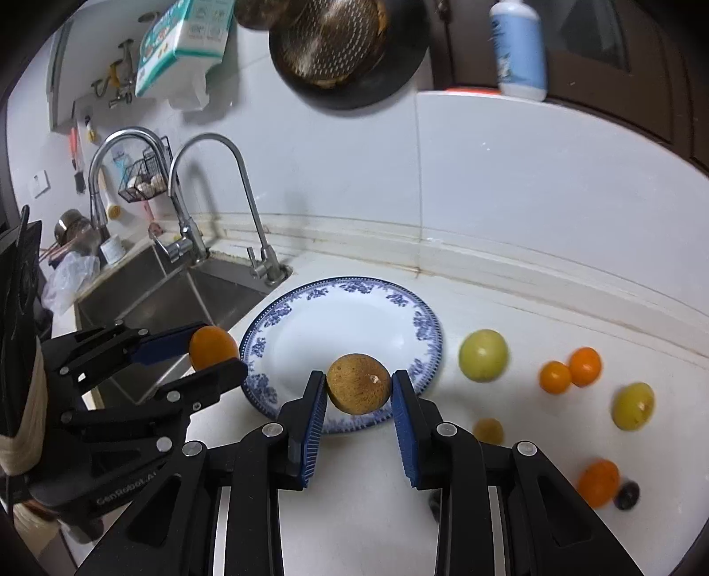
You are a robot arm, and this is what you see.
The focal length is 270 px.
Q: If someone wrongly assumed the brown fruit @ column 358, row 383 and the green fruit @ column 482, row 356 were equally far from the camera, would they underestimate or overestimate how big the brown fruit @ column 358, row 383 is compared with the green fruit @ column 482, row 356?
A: overestimate
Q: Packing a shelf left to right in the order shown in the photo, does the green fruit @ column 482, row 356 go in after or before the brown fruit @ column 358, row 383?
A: after
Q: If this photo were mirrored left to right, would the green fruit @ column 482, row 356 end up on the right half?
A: no
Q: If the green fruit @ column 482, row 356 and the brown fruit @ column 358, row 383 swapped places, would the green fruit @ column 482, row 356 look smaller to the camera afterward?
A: no
